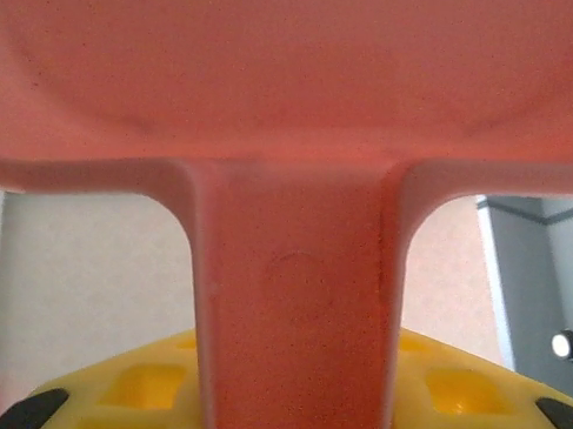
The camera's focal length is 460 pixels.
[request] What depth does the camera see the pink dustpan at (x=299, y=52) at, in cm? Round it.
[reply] Approximately 9 centimetres.
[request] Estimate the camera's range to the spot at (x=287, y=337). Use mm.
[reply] Approximately 59 millimetres.
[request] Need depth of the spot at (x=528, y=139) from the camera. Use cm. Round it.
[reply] Approximately 8 centimetres.
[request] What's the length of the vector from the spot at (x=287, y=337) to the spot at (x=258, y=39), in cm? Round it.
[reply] Approximately 6 centimetres.
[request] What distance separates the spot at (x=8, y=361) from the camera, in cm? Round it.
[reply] Approximately 77 centimetres.
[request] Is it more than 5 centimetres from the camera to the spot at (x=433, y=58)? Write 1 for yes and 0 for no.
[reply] 1
